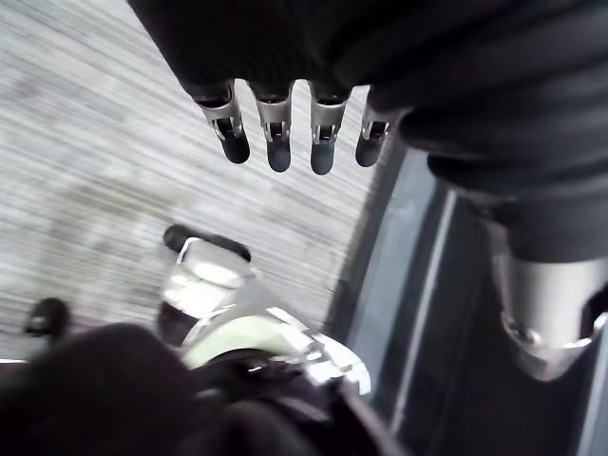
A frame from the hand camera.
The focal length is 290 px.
In this image, the depth of the spot at pixel (x=323, y=382) is roughly two hundred one millimetres.
For the spot at pixel (x=68, y=34) versus the spot at pixel (x=141, y=337), the deeper object is the spot at pixel (x=68, y=34).
The front-to-back separation from the spot at pixel (x=142, y=387) back to the spot at pixel (x=189, y=179) is five hundred fourteen millimetres.
The actual distance between the spot at pixel (x=141, y=337) and the spot at pixel (x=68, y=34) is close to six hundred eighty-five millimetres.
The distance of the spot at pixel (x=189, y=179) from the spot at pixel (x=572, y=276) is about six hundred forty-eight millimetres.
